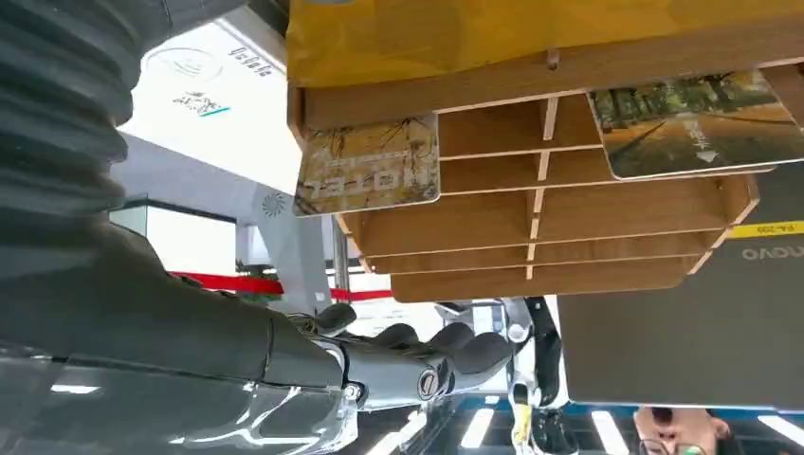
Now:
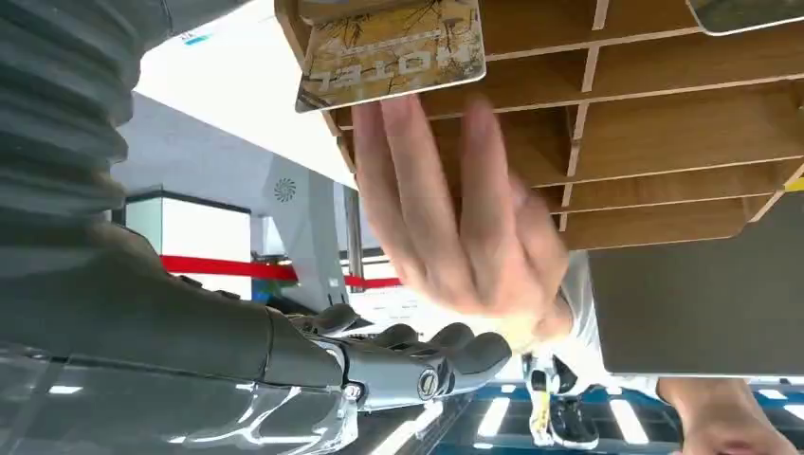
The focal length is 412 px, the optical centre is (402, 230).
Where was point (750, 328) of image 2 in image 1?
[694, 364]
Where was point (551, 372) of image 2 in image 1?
[532, 385]
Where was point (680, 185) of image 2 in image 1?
[628, 245]
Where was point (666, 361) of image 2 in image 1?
[621, 393]
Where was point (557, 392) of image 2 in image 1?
[538, 405]
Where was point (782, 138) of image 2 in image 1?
[706, 213]
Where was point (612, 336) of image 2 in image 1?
[576, 369]
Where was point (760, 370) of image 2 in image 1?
[701, 402]
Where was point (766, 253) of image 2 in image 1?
[710, 295]
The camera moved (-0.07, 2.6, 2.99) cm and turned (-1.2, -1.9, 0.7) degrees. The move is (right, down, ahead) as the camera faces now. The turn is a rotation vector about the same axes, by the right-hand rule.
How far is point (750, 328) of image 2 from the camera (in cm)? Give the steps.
Match in image 1: (694, 364)
Lens distortion: small
Corrected for the turn = (694, 364) rotated by (1.2, 1.9, -0.7) degrees = (715, 354)
Disparity in x = 715 - 750 = -35 px
Pixels from centre = 715 - 402 = 313 px
Depth = (focal length × move right - pixels from centre × move ahead) / disparity = (412 × (-0.07) - 313 × 2.99) / (-35) = (-28.84 - 935.87) / (-35) = -964.71 / (-35) = 27.6 cm
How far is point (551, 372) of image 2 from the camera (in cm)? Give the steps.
Match in image 1: (532, 385)
Lens distortion: small
Corrected for the turn = (532, 385) rotated by (1.2, 1.9, -0.7) degrees = (548, 375)
Disparity in x = 548 - 551 = -3 px, too small to triangulate
Depth by eye ≈ 178.0 cm
